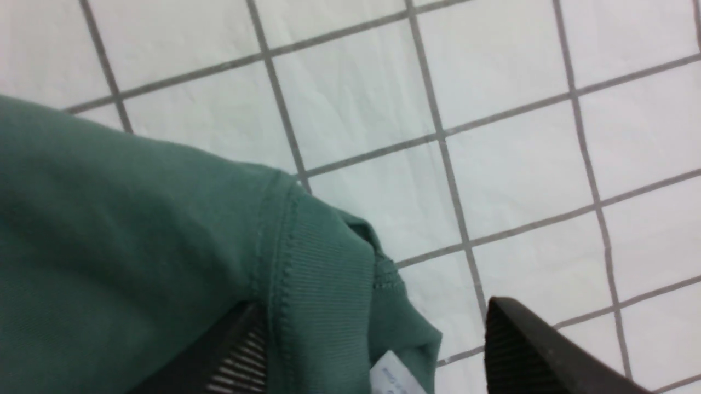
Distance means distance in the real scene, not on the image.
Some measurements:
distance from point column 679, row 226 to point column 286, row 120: 0.148 meters
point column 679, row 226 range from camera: 0.184 meters
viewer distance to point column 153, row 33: 0.153 meters
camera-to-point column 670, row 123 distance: 0.177 meters
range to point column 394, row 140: 0.167 meters
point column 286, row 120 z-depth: 0.162 meters
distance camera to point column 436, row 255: 0.175 meters
